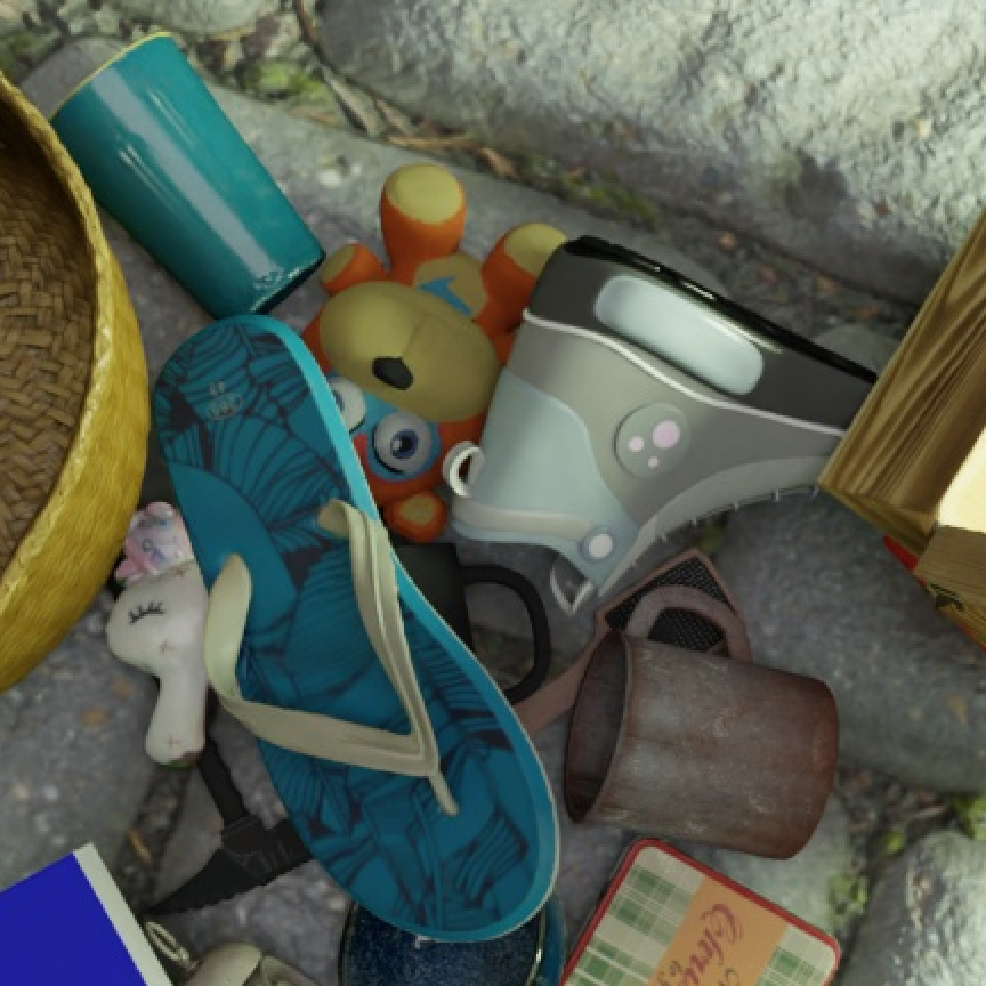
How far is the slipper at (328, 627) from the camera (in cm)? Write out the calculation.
Opposite edges: (174, 351), (505, 935)
True size across the view ~ 28.5 cm
Size in pixels = sqrt((505 - 174)**2 + (935 - 351)**2) = 671 px
Focal length ~ 2090 px
Depth = focal length * true size / size in pixels = 2090 * 28.5 / 671 = 88.8 cm
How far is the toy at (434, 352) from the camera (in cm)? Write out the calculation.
Opposite edges: (537, 223), (403, 540)
True size across the view ~ 15.8 cm
Size in pixels = sqrt((537 - 403)**2 + (540 - 223)**2) = 344 px
Depth = focal length * true size / size in pixels = 2090 * 15.8 / 344 = 96.0 cm
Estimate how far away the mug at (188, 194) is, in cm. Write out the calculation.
Opposite edges: (97, 69), (271, 311)
True size across the view ~ 13.6 cm
Size in pixels = sqrt((271 - 97)**2 + (311 - 69)**2) = 298 px
Depth = focal length * true size / size in pixels = 2090 * 13.6 / 298 = 95.4 cm
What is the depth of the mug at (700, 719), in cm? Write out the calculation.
Opposite edges: (569, 708), (837, 762)
True size across the view ~ 12.6 cm
Size in pixels = sqrt((837 - 569)**2 + (762 - 708)**2) = 273 px
Depth = focal length * true size / size in pixels = 2090 * 12.6 / 273 = 96.5 cm
